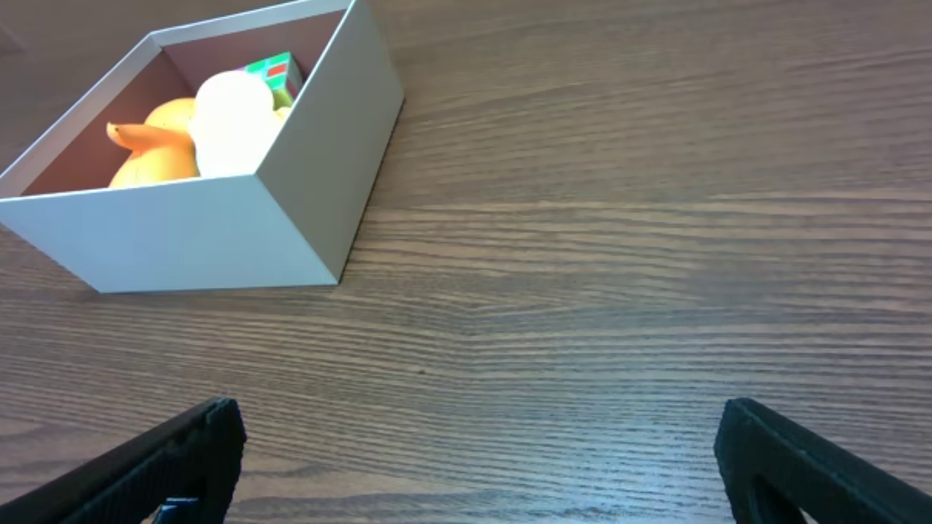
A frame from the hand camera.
range to the matt white cardboard container at (x=301, y=170) (m) = 0.263
fingertip-to-matt white cardboard container at (x=301, y=170) lateral offset (m) = 0.092 left
